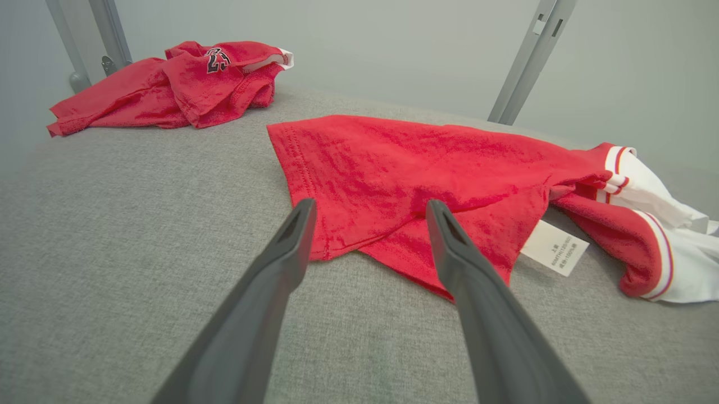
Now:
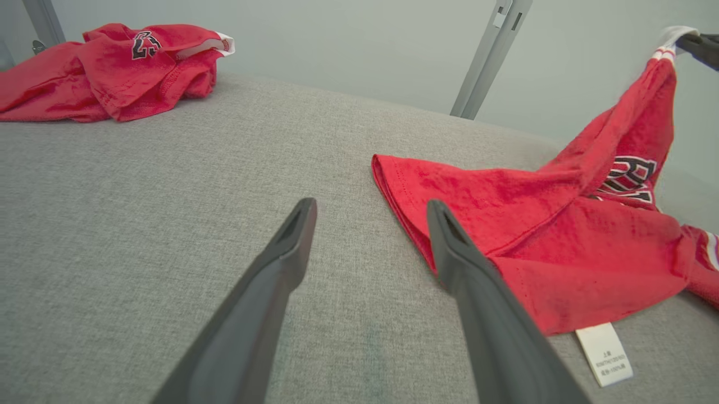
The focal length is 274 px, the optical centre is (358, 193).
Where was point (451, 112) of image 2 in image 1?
[489, 118]
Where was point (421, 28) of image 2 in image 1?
[459, 37]
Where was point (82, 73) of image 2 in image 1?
[165, 85]
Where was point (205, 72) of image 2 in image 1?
[269, 84]
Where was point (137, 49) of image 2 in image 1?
[211, 64]
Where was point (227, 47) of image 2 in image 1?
[286, 61]
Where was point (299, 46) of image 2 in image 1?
[340, 58]
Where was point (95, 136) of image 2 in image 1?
[178, 140]
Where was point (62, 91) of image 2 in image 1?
[147, 100]
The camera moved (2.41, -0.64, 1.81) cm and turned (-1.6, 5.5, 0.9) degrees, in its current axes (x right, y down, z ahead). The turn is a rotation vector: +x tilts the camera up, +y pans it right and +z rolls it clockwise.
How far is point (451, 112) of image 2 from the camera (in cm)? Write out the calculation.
Same point in image 1: (489, 118)
Lens distortion: small
With the camera's turn undone = (489, 118) rotated by (1.6, -5.5, -0.9) degrees = (458, 111)
Parallax in x = 458 - 451 = 7 px, too small to triangulate
Depth by eye ≈ 71.1 cm
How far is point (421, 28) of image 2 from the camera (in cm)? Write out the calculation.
Same point in image 1: (459, 37)
Lens distortion: small
With the camera's turn undone = (459, 37) rotated by (1.6, -5.5, -0.9) degrees = (429, 30)
Parallax in x = 429 - 421 = 8 px, too small to triangulate
Depth by eye ≈ 59.0 cm
